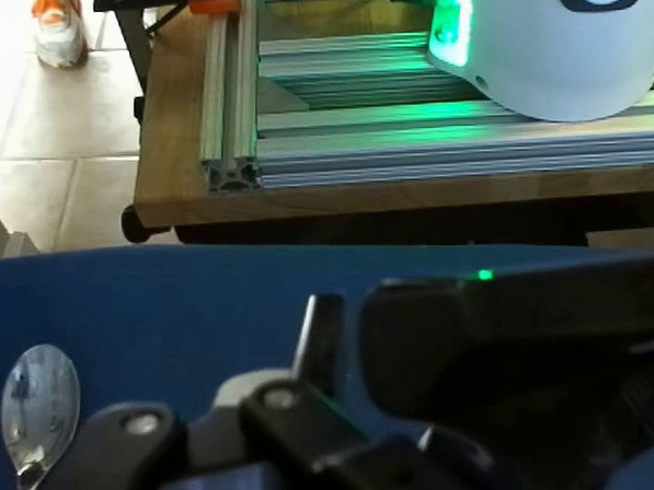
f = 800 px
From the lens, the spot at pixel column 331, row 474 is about 9.4 centimetres away.
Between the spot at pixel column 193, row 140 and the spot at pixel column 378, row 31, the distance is 17.5 centimetres.
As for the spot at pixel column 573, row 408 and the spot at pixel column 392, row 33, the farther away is the spot at pixel column 392, row 33.
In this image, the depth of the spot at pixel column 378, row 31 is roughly 64.3 centimetres.
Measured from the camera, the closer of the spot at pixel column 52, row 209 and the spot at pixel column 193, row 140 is the spot at pixel column 193, row 140.
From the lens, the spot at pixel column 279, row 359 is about 38.4 centimetres away.
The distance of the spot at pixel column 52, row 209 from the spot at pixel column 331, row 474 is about 158.1 centimetres.
